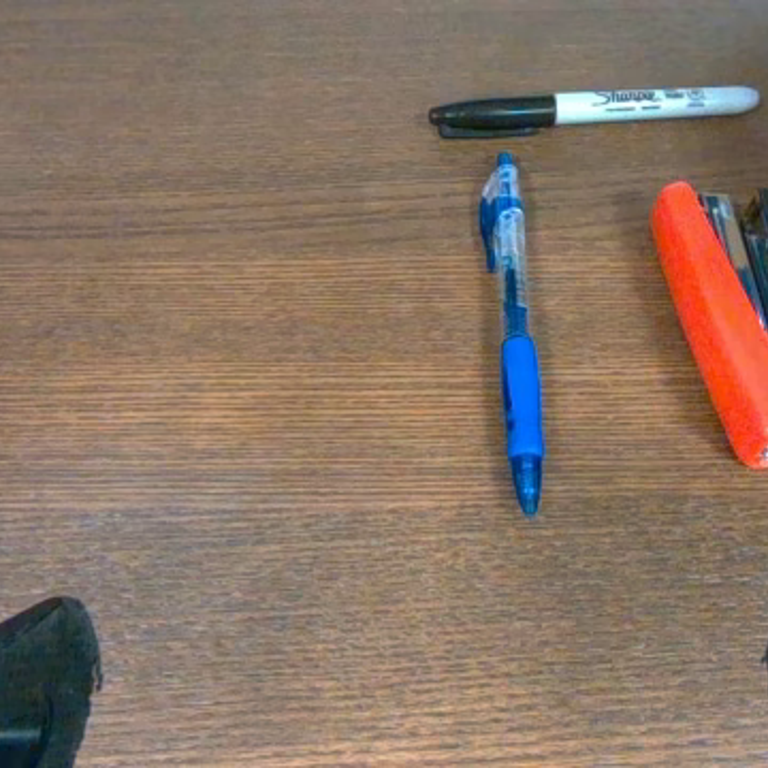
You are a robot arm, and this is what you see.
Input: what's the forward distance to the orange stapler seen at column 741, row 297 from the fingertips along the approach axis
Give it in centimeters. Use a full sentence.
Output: In the pointing direction, the distance still to close between the jaws and the orange stapler seen at column 741, row 297 is 13.7 centimeters.
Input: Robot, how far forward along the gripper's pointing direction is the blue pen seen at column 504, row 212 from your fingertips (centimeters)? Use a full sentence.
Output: Measured along the approach axis, the fingertips are short of the blue pen seen at column 504, row 212 by 18.2 centimeters.
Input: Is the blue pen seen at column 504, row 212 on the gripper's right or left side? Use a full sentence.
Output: To bring the tool in line with the blue pen seen at column 504, row 212, nudge it right.
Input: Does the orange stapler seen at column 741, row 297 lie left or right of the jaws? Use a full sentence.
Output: In the photo, the orange stapler seen at column 741, row 297 is found to the right of the gripper.
